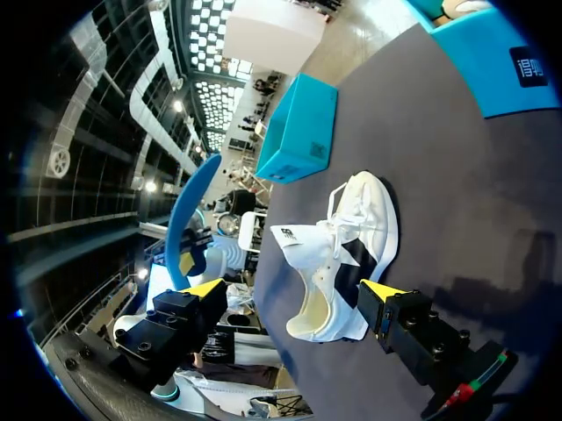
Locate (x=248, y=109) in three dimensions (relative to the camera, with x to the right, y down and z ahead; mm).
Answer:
(-1783, -4225, 6308)

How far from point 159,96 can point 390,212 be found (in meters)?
7.409

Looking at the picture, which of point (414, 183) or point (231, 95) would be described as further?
point (231, 95)

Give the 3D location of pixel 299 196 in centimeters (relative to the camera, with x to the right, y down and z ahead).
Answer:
(2.4, -6.8, 63.8)

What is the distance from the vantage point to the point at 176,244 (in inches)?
9.12

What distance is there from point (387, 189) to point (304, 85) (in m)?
0.413

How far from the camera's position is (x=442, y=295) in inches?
6.06

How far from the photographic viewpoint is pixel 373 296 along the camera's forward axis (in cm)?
8.5

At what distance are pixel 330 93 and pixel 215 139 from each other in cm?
802.8

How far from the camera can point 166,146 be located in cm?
546.6

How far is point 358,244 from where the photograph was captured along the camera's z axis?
24.4cm

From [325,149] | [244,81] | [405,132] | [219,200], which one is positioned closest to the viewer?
[405,132]

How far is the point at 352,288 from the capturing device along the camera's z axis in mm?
232

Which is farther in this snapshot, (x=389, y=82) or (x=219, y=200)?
(x=219, y=200)

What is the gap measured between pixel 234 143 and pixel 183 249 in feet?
24.343

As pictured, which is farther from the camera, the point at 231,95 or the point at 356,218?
the point at 231,95

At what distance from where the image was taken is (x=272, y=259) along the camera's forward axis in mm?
783

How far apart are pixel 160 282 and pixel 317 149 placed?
7.338 ft

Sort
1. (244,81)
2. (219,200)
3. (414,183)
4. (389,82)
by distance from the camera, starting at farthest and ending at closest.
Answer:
(244,81) → (219,200) → (389,82) → (414,183)

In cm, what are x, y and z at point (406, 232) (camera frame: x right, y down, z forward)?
(16.5, 2.5, 23.2)

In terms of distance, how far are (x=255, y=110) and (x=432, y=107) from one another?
24.731 ft

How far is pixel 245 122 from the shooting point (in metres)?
6.538

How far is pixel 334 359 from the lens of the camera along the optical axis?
28.9 centimetres
